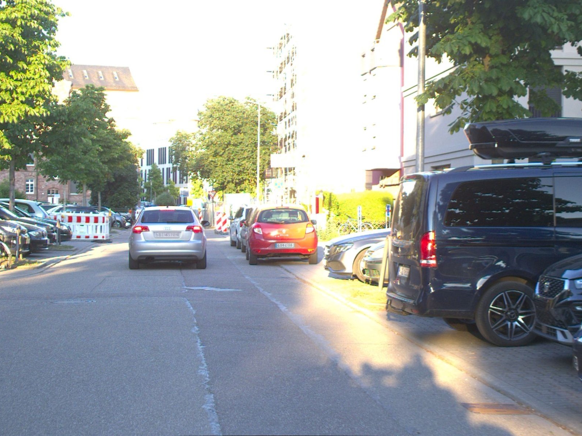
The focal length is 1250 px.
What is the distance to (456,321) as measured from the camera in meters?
13.1

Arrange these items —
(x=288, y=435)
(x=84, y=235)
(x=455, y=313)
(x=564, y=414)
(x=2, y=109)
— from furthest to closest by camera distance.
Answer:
(x=84, y=235) > (x=2, y=109) > (x=455, y=313) > (x=564, y=414) > (x=288, y=435)

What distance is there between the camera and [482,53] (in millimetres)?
18087

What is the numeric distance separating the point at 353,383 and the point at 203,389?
1462mm

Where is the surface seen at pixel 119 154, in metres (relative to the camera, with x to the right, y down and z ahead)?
(-9.71, -3.57, 70.57)

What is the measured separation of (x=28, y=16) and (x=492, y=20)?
1272cm

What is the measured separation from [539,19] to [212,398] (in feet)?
31.3

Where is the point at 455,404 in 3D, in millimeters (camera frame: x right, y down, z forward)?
(1319, 1486, 10006)

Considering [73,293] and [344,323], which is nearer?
[344,323]

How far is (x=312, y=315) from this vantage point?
1790 centimetres

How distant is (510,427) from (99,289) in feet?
46.5

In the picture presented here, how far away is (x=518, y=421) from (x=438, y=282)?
12.4ft

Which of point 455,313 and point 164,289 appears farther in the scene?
point 164,289

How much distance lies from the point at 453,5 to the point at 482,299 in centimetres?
643

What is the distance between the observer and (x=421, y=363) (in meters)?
12.6

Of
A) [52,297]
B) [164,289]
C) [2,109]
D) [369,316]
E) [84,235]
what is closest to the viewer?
[369,316]

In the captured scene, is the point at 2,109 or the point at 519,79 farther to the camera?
the point at 2,109

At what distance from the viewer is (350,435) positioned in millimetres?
8446

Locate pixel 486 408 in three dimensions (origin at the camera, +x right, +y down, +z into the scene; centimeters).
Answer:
(153, 148, 978)

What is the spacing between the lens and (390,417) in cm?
916

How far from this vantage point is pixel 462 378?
1163 centimetres

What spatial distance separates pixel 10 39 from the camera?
26.7 m

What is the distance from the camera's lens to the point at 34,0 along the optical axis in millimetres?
28858
